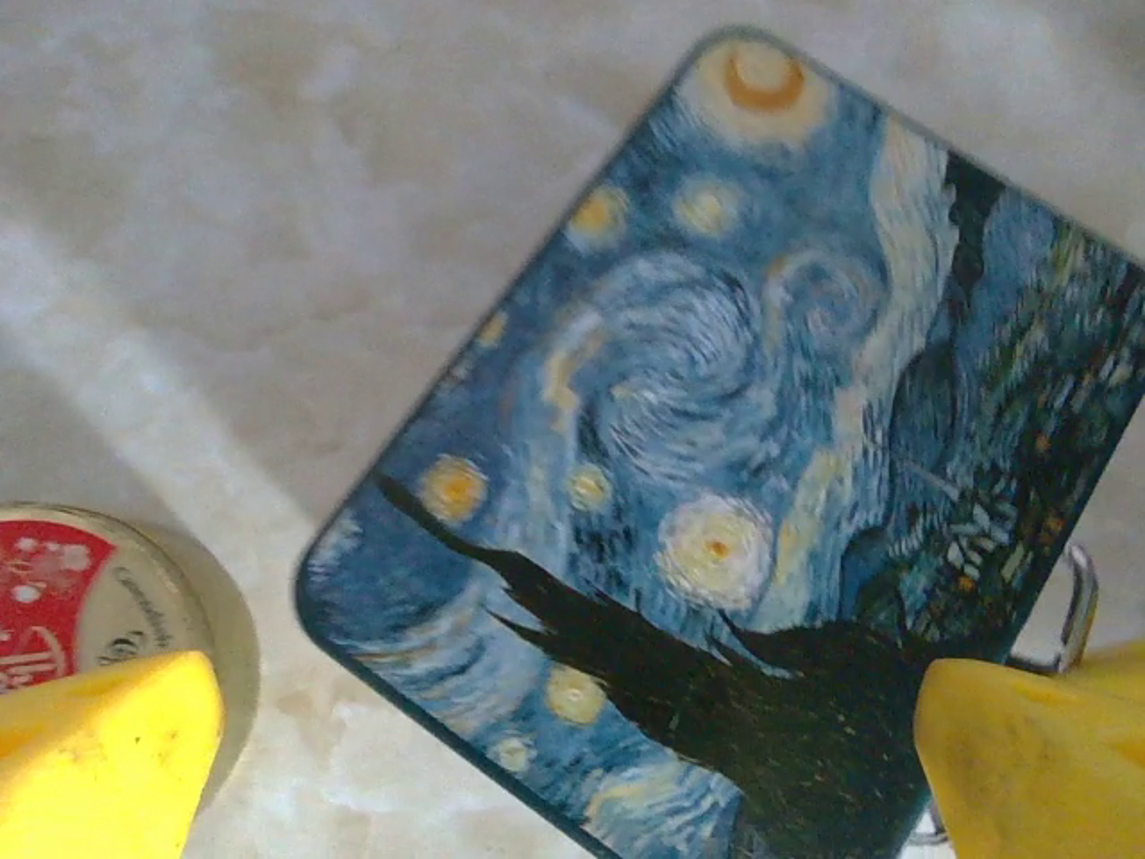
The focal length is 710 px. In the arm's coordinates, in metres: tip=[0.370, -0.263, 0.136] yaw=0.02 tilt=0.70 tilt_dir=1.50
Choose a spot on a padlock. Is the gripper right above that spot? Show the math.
Padlock: at (1076, 609)
Going straight down, the gripper lands at: (547, 666)
Offset right in the image ≈ 0.169 m
Offset up in the image ≈ 0.012 m
Image right, in the arm's axes = (cos(yaw), sin(yaw)) = (cos(0.02), sin(0.02)) = (1.000, 0.020)
Image up, in the arm's axes = (-sin(yaw), cos(yaw)) = (-0.020, 1.000)
Move = offset right × image right + offset up × image up = 0.169 × (1.000, 0.020) + 0.012 × (-0.020, 1.000) = (0.169, 0.015) m
Target = tip + move = (0.370, -0.263) + (0.169, 0.015) = (0.539, -0.248) m
Distance to move = √(0.169² + 0.015²) = 0.170 m
Lined up (within 0.02 m)? 0.170 ≥ 0.02, so no
